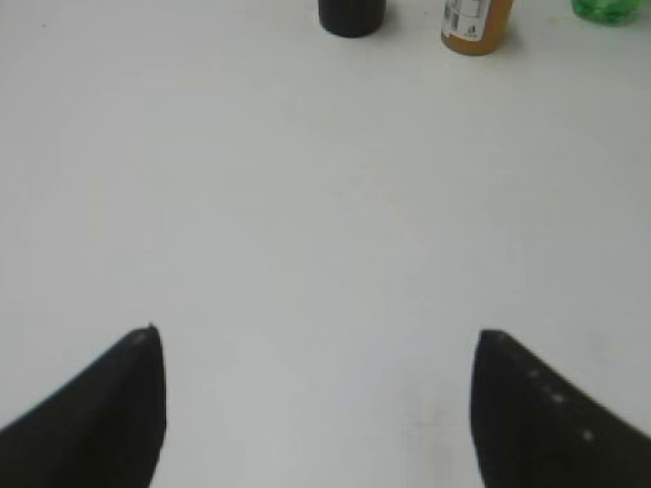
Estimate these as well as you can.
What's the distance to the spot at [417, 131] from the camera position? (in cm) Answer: 44.9 centimeters.
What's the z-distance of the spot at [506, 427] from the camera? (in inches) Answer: 4.1 inches.
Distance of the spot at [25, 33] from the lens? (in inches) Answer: 20.5 inches.
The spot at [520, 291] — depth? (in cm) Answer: 36.6 centimeters.
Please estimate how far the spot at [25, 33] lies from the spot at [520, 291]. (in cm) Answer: 45.6 centimeters.
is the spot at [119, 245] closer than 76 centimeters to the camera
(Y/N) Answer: Y.
